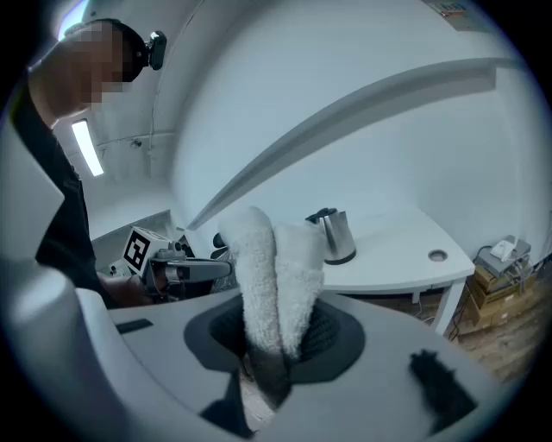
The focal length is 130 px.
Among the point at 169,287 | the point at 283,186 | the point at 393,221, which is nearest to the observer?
the point at 169,287

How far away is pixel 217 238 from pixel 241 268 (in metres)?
1.356

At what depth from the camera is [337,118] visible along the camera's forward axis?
625 millimetres

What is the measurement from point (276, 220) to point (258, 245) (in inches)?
45.40

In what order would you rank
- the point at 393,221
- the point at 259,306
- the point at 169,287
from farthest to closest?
the point at 393,221
the point at 169,287
the point at 259,306

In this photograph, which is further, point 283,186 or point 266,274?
point 283,186

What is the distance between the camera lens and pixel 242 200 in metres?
1.441

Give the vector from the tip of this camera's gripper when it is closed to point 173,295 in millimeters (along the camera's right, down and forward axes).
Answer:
(-166, 75, 60)

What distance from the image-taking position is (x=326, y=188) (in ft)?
2.764

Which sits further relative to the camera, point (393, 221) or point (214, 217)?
point (214, 217)

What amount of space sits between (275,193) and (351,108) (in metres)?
0.835

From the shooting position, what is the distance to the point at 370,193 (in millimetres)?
680

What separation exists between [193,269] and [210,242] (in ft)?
9.155

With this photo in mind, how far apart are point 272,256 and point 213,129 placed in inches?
62.41

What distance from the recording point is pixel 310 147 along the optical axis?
2.617 feet

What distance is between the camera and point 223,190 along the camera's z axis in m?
1.427

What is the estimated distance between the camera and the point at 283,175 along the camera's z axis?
1013mm

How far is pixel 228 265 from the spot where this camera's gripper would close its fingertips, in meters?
0.128

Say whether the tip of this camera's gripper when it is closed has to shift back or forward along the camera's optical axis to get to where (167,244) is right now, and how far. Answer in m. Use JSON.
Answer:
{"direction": "forward", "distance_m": 0.092}

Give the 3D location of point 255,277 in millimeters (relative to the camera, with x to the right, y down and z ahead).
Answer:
(-13, 35, 74)

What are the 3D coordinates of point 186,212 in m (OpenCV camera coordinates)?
(-1.986, -0.157, 2.545)

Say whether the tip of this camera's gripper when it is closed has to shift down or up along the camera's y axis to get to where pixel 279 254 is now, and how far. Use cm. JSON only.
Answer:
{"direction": "up", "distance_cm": 3.2}

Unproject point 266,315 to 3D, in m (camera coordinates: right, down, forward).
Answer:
(-0.005, 0.053, 0.062)

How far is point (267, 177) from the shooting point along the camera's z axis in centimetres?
111.3

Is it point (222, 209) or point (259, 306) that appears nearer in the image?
point (259, 306)

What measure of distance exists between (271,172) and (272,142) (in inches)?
11.46

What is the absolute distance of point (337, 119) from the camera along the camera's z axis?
0.629 m
